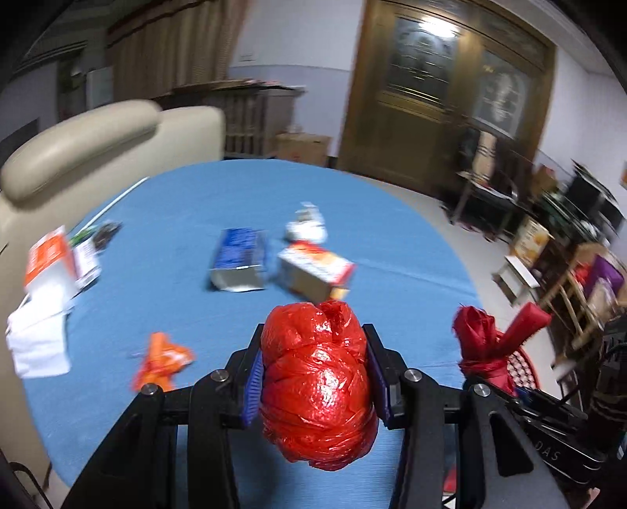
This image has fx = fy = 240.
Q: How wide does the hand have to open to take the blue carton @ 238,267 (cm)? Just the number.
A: 6.3
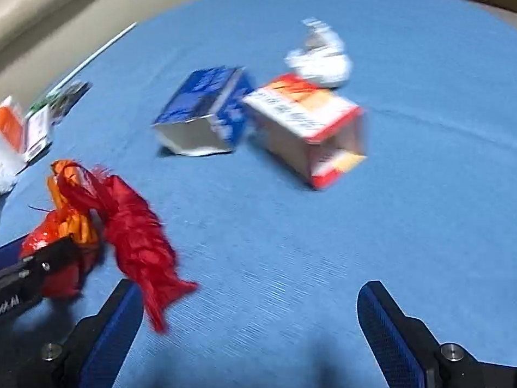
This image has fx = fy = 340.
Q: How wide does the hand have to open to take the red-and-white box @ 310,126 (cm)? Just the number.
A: 6.3
